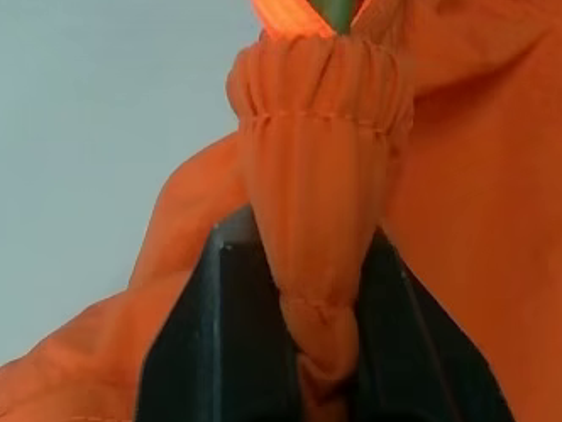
- Could you check which is nearer to the camera, the waistband near <317, 121> or the spot at pixel <83, 382>?
- The waistband near <317, 121> is closer to the camera.
- Identify the one closer to the camera: the spot at pixel <297, 204> or the spot at pixel <95, 183>.
- It's the spot at pixel <297, 204>.
- So how far away from us is the spot at pixel <161, 382> in this picture (centimetres)? A rough figure will do.
- It's about 6 cm away.
- Less than 6 cm from the camera: is that where the spot at pixel <105, 348> is?
- Nope.
- Range to the spot at pixel <473, 392> (centimetres)? A rough figure will do.
- The spot at pixel <473, 392> sits about 6 cm away.
- What distance separates the spot at pixel <314, 194> from the camera (centimetres)? A rough figure will do.
- The spot at pixel <314, 194> sits about 7 cm away.
- Distance, the spot at pixel <95, 183> to the spot at pixel <161, 382> (centimetres)? A rough figure will do.
- 24 cm
- The spot at pixel <83, 382> is how far from the waistband near <317, 121> (centimetres)? A rough figure will do.
- That's roughly 6 cm.
